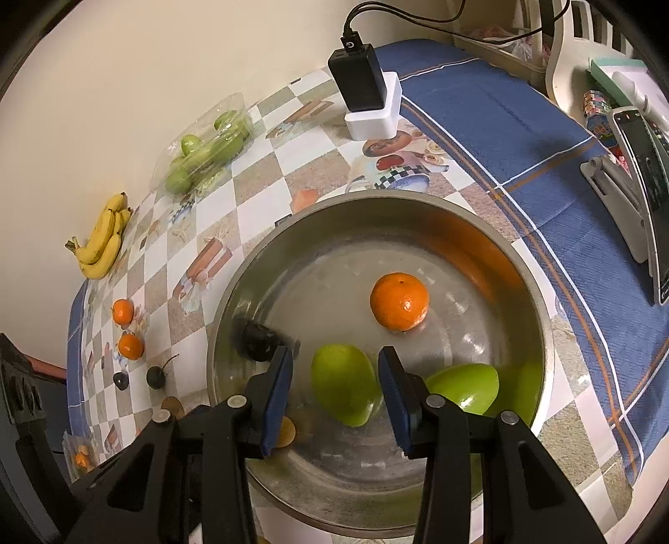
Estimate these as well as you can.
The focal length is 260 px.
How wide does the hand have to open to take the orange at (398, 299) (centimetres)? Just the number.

3.6

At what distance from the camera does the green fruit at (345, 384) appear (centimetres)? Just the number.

13.9

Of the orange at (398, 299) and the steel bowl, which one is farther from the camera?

steel bowl

